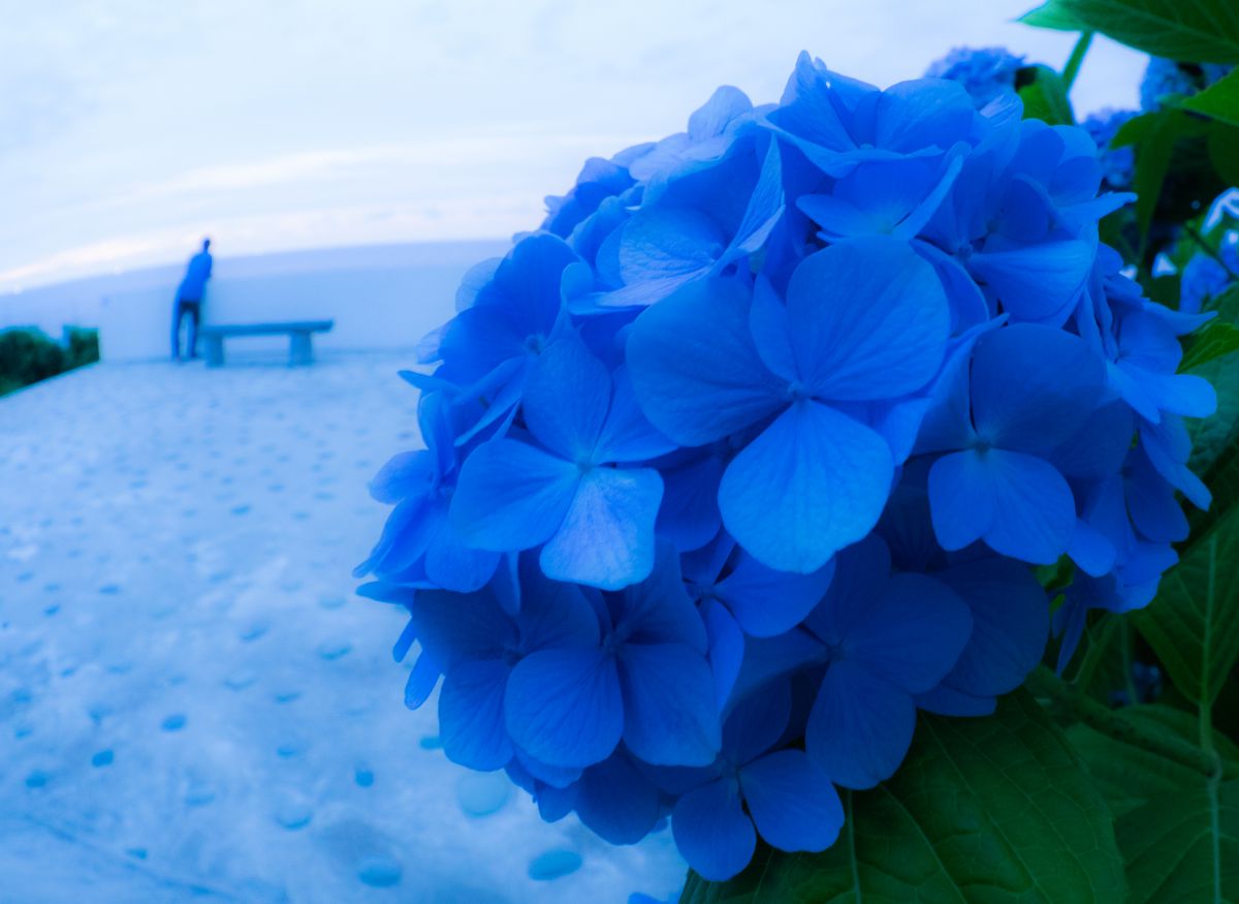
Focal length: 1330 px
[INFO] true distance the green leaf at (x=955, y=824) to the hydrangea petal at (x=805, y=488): 9 centimeters.
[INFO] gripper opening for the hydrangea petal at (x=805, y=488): 3 centimeters.
